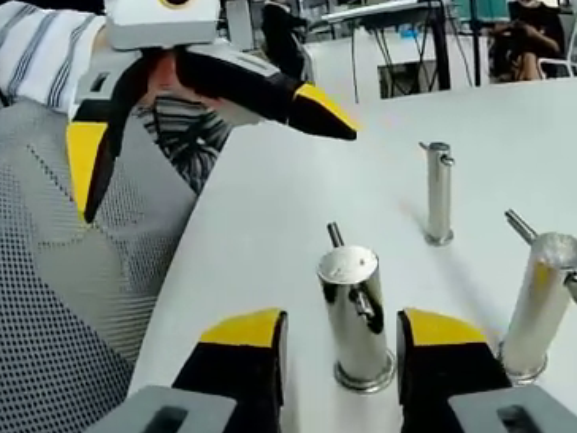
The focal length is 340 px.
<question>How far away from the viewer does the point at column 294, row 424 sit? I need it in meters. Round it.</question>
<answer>0.12 meters</answer>
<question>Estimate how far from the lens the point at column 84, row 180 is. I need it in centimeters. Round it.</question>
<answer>11 centimeters</answer>
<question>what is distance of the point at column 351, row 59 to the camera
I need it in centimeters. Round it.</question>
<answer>182 centimeters</answer>
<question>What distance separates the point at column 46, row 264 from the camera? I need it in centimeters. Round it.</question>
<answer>18 centimeters</answer>
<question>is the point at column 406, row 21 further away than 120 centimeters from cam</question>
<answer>no</answer>
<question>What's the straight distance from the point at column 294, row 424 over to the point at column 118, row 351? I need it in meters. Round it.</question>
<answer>0.14 meters</answer>
